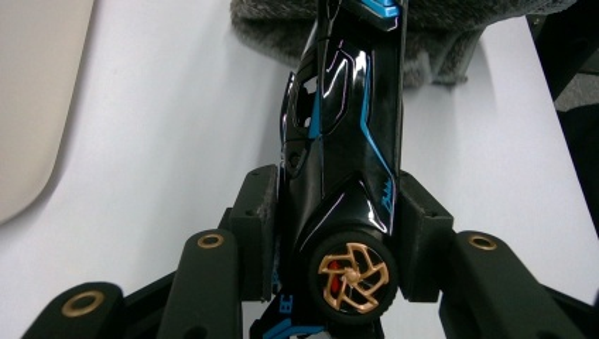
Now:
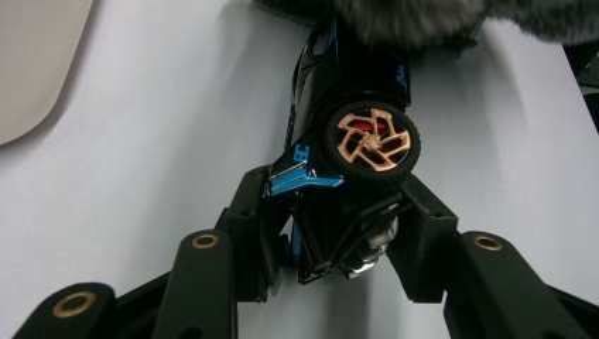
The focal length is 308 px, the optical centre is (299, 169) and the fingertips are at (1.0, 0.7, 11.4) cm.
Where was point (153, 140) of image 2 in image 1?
[148, 207]
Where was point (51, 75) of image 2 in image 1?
[46, 147]
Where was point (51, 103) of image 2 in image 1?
[48, 174]
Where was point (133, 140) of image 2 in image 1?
[129, 208]
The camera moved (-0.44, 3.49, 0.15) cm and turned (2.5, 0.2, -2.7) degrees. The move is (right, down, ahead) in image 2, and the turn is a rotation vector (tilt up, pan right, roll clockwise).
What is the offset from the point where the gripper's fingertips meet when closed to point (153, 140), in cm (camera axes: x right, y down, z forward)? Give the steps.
In image 1: (148, 207)
Lens distortion: small
Without the rotation = (148, 207) rotated by (-2.5, -0.2, 2.7) degrees = (144, 214)
Parallax in y = 214 - 140 = 74 px
Pixels from centre = 214 - 169 = 45 px
Depth = (focal length * move down - pixels from centre * move ahead) / parallax = (308 * 3.49 - 45 * 0.15) / 74 = (1074.92 - 6.75) / 74 = 1068.17 / 74 = 14.4 cm
Right of the camera = (x - centre x) * depth / focal length = (153 - 299) * 14.4 / 308 = -6.8 cm
Down from the camera = (y - centre y) * depth / focal length = (140 - 169) * 14.4 / 308 = -1.4 cm
From the fingertips = (right, down, depth) - fingertips = (-6.8, -1.4, 14.4) - (1.0, 0.7, 11.4) = (-7.8, -2.1, 3.0) cm
Between the fingers? no
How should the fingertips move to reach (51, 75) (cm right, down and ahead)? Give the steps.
In image 1: (46, 147)
Lens distortion: small
Without the rotation = (46, 147) rotated by (-2.5, -0.2, 2.7) degrees = (46, 149)
Parallax in y = 149 - 75 = 74 px
Pixels from centre = 149 - 169 = -20 px
Depth = (focal length * move down - pixels from centre * move ahead) / parallax = (308 * 3.49 - (-20) * 0.15) / 74 = (1074.92 - (-3)) / 74 = 1077.92 / 74 = 14.6 cm
Right of the camera = (x - centre x) * depth / focal length = (51 - 299) * 14.6 / 308 = -11.8 cm
Down from the camera = (y - centre y) * depth / focal length = (75 - 169) * 14.6 / 308 = -4.5 cm
From the fingertips = (right, down, depth) - fingertips = (-11.8, -4.5, 14.6) - (1.0, 0.7, 11.4) = (-12.8, -5.2, 3.2) cm
Between the fingers? no
